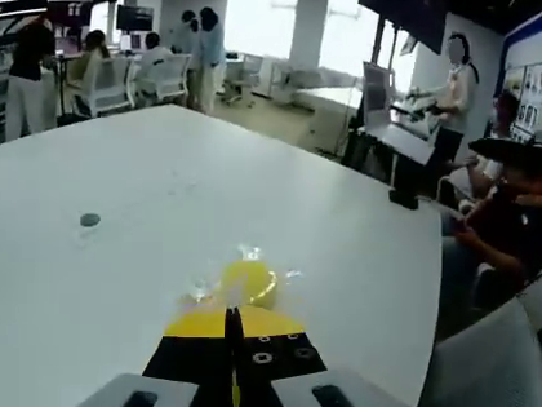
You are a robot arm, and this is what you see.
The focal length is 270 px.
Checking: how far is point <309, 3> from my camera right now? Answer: ~4.173 m
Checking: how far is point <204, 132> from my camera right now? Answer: ~0.911 m
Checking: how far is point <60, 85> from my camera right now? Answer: ~2.325 m
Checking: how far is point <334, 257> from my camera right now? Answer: ~0.486 m
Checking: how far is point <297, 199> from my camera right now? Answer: ~0.635 m
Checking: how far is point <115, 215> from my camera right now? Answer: ~0.451 m
